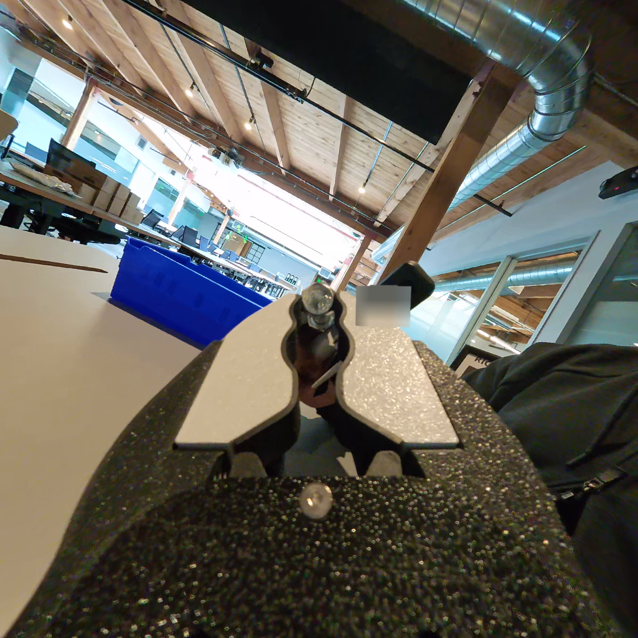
The estimated depth of the hex nut at (319, 321) from the camera is fourteen centimetres.
The estimated depth of the blue bin at (179, 297) from the camera is forty-three centimetres.
The estimated depth of the dark sleeve at (552, 397) from the camera is thirty-four centimetres.
The estimated depth of the grey table at (69, 379) from the camera is twenty-two centimetres.
The estimated depth of the silver bolt at (317, 297) from the camera is thirteen centimetres.
The estimated depth of pixel (560, 332) from the camera is one hundred ninety-three centimetres.
The camera sees pixel (121, 195) at a depth of two hundred thirty-six centimetres.
